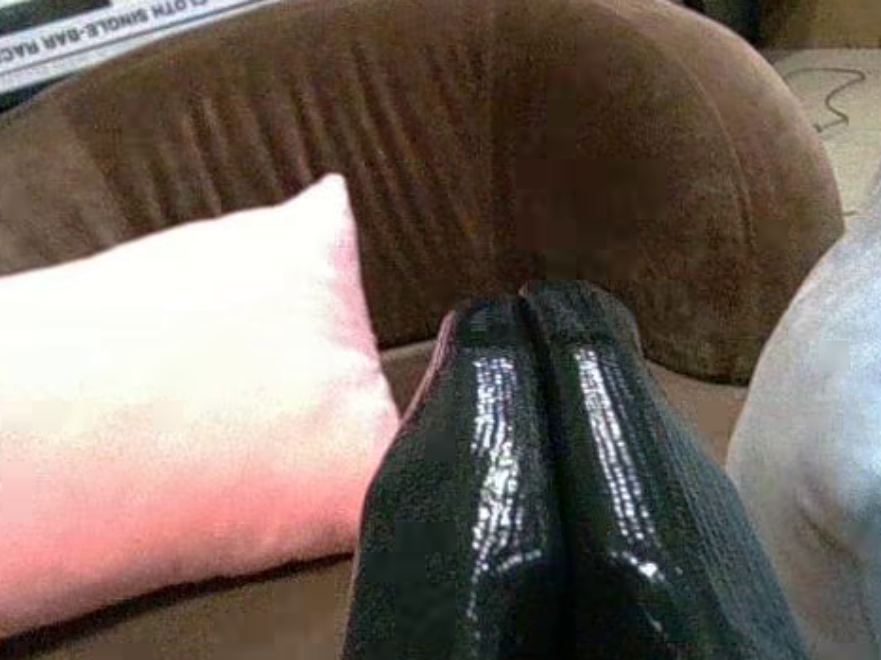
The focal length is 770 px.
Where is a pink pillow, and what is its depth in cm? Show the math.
Location: (159, 411)
Edges: (55, 267), (135, 594)
Size in the image = √((135 - 55)² + (594 - 267)²) = 337 px
True size ≈ 23.6 cm
Depth = focal length × true size / size in the image = 770 × 23.6 / 337 = 53.9 cm
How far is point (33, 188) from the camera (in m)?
0.721
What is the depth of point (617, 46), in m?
0.667
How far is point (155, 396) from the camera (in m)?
0.507
